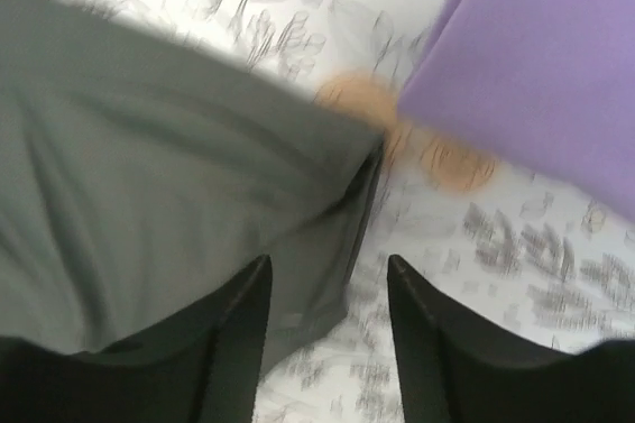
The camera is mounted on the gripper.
> Distance from the end of the fingers to the grey cloth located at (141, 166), please. Give it in metres. Format: JSON
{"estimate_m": 0.095}
